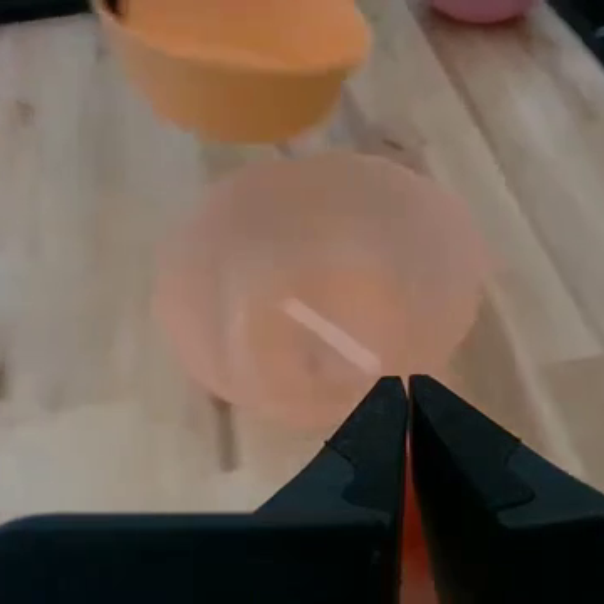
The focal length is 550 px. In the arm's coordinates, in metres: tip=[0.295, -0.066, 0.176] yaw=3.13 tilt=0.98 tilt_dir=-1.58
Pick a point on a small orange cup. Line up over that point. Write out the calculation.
Small orange cup: pixel (265, 72)
Where the gripper would land: (381, 576)
Error right in the picture ≈ -0.059 m
Error up in the picture ≈ 0.212 m
Picture right, in the arm's axes = (cos(yaw), sin(yaw)) = (cos(3.13), sin(3.13)) = (-1.000, 0.012)
Picture up, in the arm's axes = (-sin(yaw), cos(yaw)) = (-0.012, -1.000)
Move = error right · picture right + error up · picture up = -0.059 · (-1.000, 0.012) + 0.212 · (-0.012, -1.000) = (0.056, -0.213) m
New position = tip + move = (0.295, -0.066) + (0.056, -0.213) = (0.351, -0.279) m
Distance to move = √(0.056² + (-0.213)²) = 0.220 m
Lined up already (within 0.02 m)? 0.220 ≥ 0.02, so no
